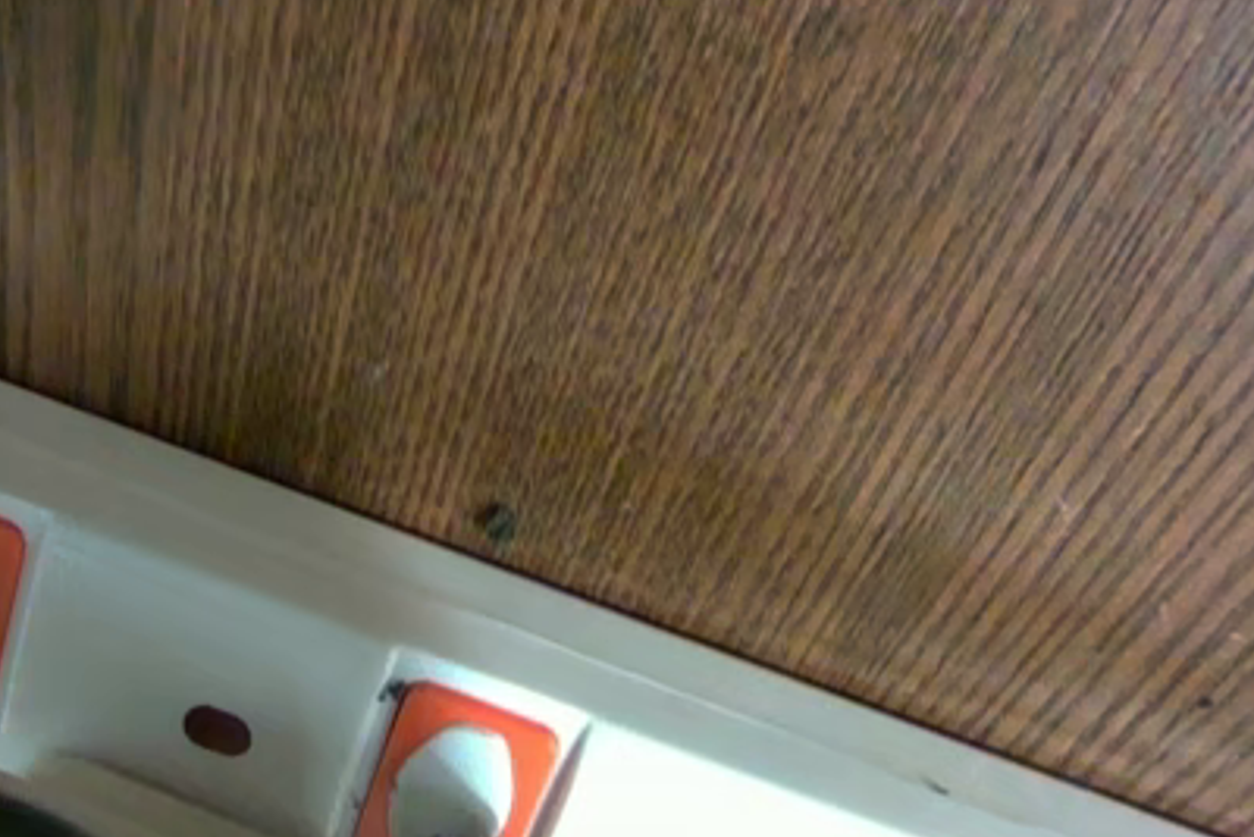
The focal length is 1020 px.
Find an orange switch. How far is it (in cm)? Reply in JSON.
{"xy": [462, 741], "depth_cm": 9.5}
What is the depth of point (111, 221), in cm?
10.0
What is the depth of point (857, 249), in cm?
8.6
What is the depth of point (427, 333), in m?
0.10
